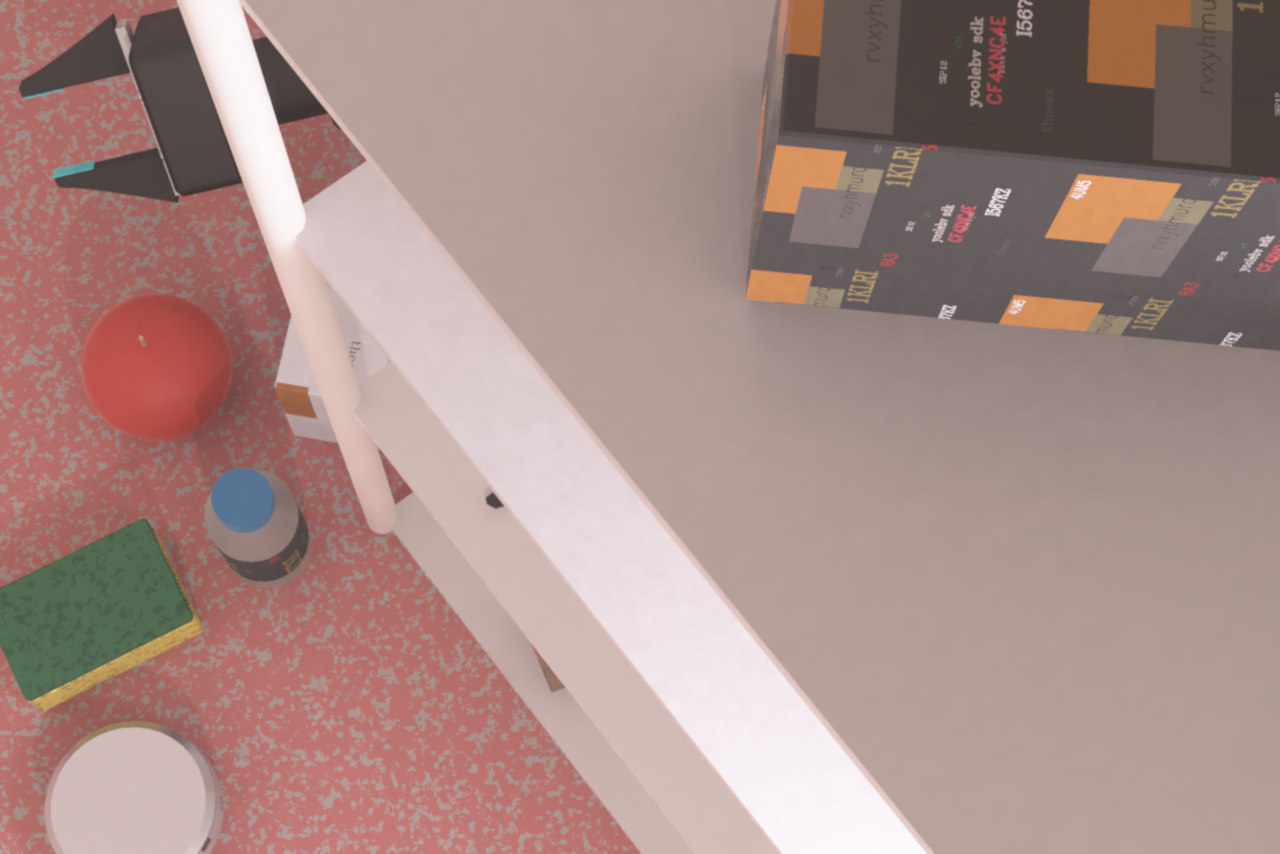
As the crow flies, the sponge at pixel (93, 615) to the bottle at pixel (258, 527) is 0.109 meters.
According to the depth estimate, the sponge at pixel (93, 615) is 1.105 meters from the camera.
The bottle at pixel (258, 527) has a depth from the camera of 1.067 meters.
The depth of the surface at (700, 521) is 0.531 meters.
